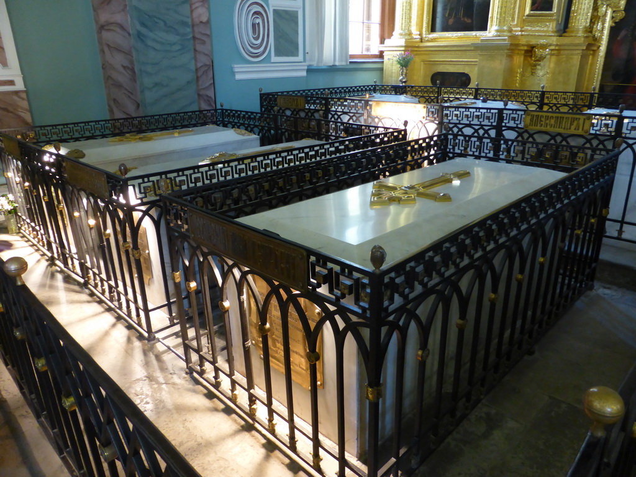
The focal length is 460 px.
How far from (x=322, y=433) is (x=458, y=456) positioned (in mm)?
732

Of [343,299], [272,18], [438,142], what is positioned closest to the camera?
[343,299]

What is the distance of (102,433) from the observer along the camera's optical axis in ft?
4.57

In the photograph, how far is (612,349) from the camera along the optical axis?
3352mm

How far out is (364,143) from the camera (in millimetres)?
4531

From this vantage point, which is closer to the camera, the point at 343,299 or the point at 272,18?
the point at 343,299

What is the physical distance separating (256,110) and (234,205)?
20.5ft

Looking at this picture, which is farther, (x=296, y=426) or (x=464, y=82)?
(x=464, y=82)

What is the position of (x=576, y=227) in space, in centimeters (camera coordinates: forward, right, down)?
(386, 215, -10)

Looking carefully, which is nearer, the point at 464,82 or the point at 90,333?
the point at 90,333

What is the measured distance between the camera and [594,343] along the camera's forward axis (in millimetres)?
3432

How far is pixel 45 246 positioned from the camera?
5.04 m

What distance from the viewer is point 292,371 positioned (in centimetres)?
255

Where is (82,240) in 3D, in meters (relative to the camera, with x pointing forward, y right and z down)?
(4.12, -2.09, 0.02)

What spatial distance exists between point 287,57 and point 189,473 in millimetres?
9140

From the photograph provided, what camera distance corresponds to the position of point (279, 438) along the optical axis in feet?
8.10

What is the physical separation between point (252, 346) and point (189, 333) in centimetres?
104

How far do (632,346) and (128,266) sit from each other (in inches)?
146

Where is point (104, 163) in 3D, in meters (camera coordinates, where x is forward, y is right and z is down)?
(4.46, -2.06, -0.73)

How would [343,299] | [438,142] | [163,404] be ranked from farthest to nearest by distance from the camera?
[438,142] → [163,404] → [343,299]

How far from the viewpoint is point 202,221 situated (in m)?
2.44

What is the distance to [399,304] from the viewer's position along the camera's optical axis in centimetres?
210

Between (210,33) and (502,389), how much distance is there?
721cm
